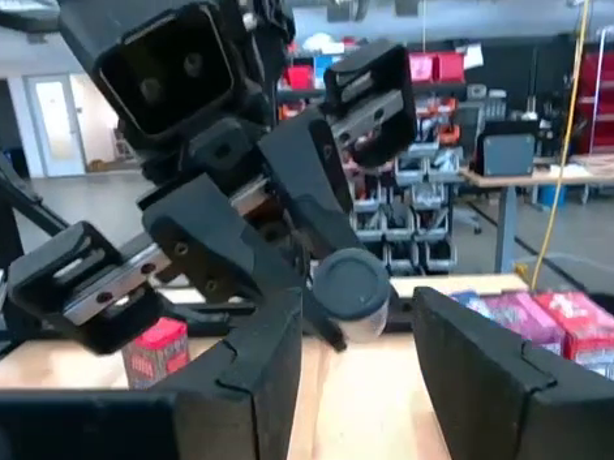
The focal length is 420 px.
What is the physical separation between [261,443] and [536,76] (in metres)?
5.12

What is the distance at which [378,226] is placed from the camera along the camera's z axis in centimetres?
218.1

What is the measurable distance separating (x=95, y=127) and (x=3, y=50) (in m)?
1.10

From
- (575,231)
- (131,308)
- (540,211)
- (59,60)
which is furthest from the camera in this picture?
(59,60)

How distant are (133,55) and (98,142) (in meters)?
4.90

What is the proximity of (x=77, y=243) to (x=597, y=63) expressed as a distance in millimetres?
5177

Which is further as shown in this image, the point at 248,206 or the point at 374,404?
the point at 374,404

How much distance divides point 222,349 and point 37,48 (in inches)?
208.83

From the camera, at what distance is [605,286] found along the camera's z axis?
98.61 inches

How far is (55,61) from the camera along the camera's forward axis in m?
4.32

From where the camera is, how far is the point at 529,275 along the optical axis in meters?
2.65

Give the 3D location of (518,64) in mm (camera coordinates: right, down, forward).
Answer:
(2190, -1714, 4299)

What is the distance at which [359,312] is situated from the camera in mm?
108

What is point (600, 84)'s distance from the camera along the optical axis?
404.0 cm

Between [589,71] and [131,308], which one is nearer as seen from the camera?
[131,308]

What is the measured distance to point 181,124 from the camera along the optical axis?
0.550 ft

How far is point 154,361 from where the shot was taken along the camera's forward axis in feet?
1.38

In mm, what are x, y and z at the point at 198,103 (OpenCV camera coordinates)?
(-43, -50, 167)

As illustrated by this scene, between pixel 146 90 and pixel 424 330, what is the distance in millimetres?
126

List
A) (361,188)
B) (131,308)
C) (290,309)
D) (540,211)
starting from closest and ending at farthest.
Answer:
(290,309) → (131,308) → (361,188) → (540,211)

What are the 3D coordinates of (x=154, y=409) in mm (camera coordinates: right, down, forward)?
(-13, 15, 35)

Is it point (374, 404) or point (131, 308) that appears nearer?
point (131, 308)

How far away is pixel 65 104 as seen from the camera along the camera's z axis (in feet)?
14.38
